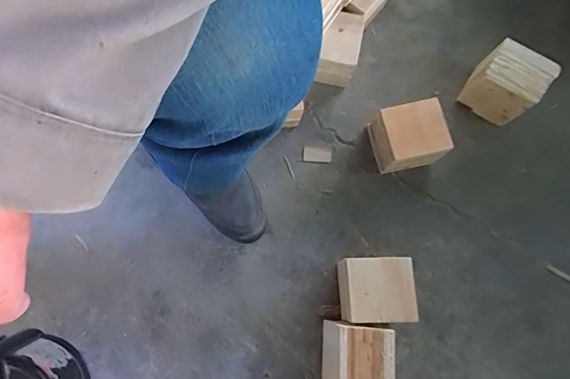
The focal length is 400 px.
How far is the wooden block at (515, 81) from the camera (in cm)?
69.1
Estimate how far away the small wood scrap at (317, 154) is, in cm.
70.9
